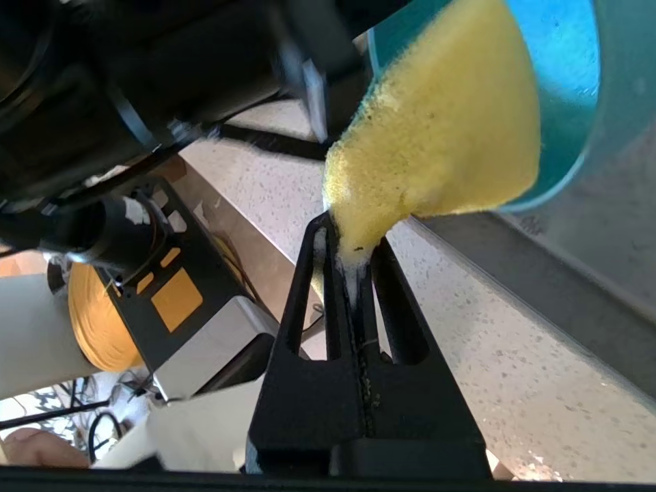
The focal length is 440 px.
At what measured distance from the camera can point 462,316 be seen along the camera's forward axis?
33.5 centimetres

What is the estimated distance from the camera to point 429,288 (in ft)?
1.136

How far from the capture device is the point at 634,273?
1.462 feet

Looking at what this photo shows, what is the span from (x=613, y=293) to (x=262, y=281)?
1295mm

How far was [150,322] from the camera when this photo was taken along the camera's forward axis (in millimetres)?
511

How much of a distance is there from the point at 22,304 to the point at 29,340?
158mm

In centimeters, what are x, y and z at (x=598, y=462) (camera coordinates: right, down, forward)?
(17.4, 14.0, 29.1)

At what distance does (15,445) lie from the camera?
1.425m

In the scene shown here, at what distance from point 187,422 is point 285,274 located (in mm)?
1322

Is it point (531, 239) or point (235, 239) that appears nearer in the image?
point (531, 239)

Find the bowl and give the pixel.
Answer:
(574, 67)

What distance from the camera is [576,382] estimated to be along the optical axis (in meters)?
0.297

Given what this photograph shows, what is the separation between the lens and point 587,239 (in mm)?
467

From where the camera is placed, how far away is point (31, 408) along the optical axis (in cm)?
165.6

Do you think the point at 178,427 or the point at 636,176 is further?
the point at 636,176

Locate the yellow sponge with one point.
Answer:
(444, 137)

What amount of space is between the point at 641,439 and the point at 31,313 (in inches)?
68.08

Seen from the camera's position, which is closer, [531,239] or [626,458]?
[626,458]

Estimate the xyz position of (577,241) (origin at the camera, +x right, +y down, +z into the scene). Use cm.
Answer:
(25.9, -0.5, 47.2)
